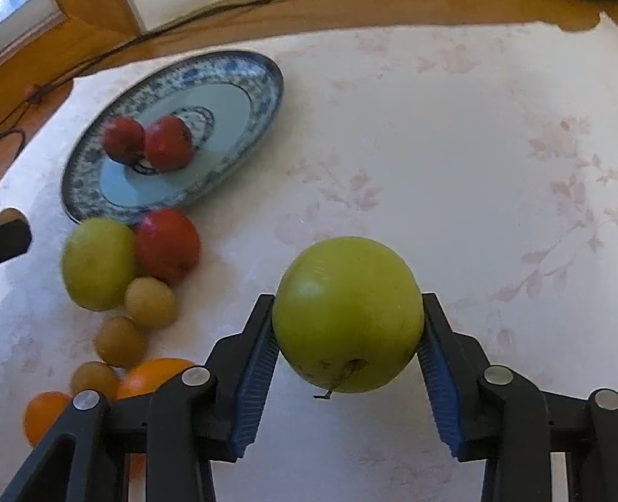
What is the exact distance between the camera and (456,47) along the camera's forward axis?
234mm

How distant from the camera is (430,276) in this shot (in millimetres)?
152

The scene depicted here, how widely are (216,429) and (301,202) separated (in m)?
0.14

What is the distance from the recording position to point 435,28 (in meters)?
0.26

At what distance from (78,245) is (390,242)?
0.15m

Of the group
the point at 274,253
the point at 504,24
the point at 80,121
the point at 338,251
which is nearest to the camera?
the point at 338,251

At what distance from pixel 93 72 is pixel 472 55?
467mm

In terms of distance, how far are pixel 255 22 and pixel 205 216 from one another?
275 millimetres

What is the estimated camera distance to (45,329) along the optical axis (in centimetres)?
18.9

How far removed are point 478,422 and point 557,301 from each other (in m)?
0.09

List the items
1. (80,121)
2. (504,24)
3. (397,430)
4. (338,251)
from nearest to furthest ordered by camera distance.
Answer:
1. (338,251)
2. (397,430)
3. (504,24)
4. (80,121)

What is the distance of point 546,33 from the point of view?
0.22m

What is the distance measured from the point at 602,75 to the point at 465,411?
253 mm

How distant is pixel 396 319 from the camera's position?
0.09m

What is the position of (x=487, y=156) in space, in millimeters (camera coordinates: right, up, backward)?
(91, 47, -175)

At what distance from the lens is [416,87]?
0.719 ft

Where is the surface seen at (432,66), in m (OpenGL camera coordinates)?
(0.082, 0.124, -0.228)

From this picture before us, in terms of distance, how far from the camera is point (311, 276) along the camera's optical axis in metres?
0.10

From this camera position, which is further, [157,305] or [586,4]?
[586,4]

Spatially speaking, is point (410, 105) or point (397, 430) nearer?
point (397, 430)

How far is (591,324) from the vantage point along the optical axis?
0.12 meters

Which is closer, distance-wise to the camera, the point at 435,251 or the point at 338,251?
the point at 338,251

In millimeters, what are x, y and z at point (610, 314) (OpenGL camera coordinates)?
(119, -30, -117)
